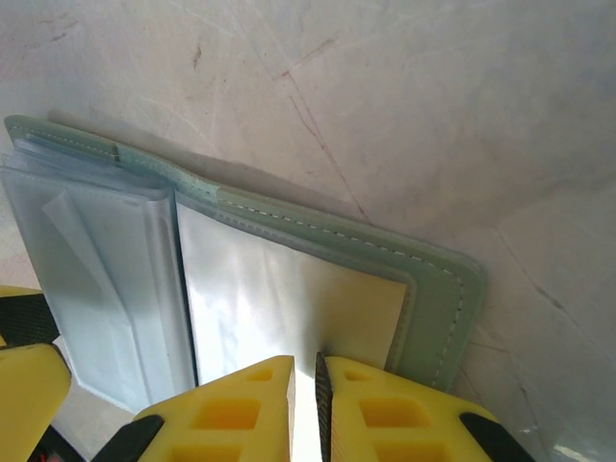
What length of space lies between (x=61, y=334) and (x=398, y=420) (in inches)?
5.17

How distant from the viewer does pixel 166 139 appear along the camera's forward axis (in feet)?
0.321

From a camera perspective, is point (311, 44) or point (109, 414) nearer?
point (311, 44)

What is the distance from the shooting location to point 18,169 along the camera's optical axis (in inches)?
4.41

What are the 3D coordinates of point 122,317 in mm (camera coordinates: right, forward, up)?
(-58, 121, -27)

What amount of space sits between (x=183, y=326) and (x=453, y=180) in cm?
9.0

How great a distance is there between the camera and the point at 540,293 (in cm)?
6.1

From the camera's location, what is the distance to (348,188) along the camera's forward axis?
0.240 ft

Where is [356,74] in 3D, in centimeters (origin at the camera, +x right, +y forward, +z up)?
(0.9, 6.4, 2.7)

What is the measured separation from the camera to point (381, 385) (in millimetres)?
73

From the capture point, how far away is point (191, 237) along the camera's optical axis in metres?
0.099

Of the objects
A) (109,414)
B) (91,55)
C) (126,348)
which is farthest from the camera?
(109,414)

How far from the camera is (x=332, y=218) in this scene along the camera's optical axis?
0.253ft

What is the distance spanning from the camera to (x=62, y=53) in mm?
109

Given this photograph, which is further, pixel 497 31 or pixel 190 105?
pixel 190 105

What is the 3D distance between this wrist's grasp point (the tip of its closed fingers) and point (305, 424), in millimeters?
28

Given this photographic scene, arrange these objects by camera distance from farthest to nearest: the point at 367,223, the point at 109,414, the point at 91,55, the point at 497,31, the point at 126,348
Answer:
1. the point at 109,414
2. the point at 126,348
3. the point at 91,55
4. the point at 367,223
5. the point at 497,31

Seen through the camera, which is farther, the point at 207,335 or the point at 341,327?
the point at 207,335

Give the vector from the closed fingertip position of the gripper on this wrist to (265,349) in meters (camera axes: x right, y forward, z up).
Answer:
(-0.012, 0.011, 0.003)

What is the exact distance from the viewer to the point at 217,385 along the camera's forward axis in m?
0.073

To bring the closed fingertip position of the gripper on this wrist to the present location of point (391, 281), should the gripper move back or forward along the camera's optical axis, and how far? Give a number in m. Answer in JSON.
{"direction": "back", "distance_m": 0.019}

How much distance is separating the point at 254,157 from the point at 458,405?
0.205ft

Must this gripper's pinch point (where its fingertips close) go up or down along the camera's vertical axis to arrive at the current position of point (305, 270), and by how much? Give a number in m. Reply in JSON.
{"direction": "up", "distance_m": 0.026}

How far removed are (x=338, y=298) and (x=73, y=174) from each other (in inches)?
3.28

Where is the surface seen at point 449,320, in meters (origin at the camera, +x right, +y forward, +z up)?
(0.027, 0.071, -0.017)

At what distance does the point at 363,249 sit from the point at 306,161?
0.83 inches
